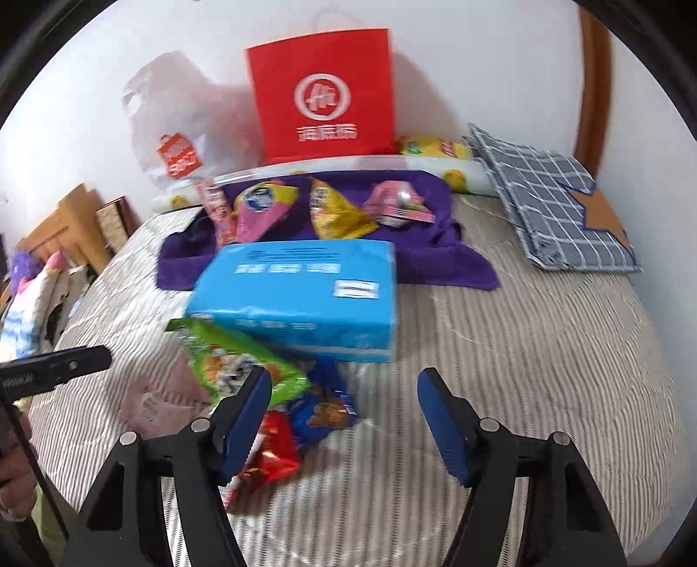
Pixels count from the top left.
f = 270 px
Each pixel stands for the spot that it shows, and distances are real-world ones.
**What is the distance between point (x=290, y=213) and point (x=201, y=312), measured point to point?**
0.223 m

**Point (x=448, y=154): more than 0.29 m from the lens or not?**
Yes

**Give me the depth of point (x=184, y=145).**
0.361 m

